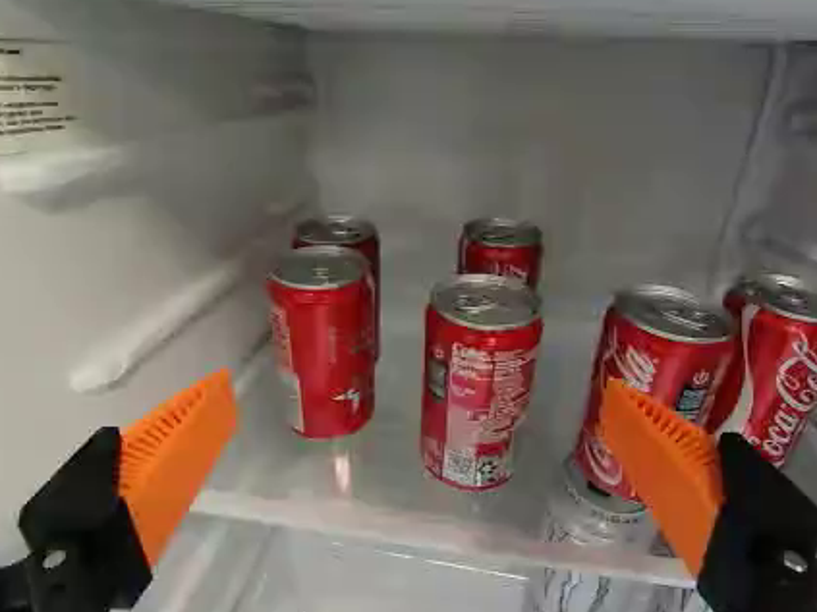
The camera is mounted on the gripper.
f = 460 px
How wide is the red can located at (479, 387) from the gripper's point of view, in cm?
The red can located at (479, 387): about 5.2 centimeters.

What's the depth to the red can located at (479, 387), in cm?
It's about 21.3 centimeters away.

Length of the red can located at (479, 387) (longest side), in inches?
It's about 4.4 inches long.

